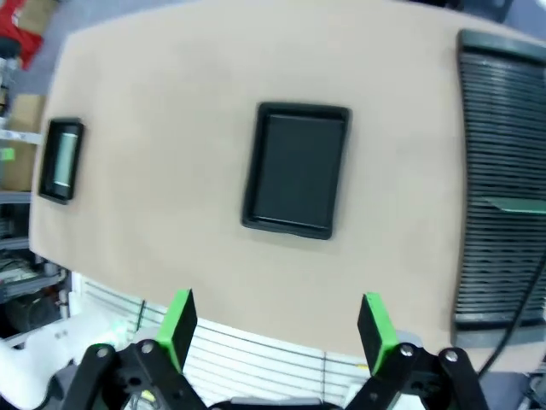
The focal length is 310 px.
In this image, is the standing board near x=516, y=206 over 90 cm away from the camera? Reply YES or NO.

NO

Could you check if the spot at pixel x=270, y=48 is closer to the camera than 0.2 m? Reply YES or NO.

NO

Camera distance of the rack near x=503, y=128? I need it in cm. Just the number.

35.9

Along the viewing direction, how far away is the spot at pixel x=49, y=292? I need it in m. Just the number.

1.819

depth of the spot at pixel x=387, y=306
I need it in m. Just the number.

0.434

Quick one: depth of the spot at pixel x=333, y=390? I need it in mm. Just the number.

585

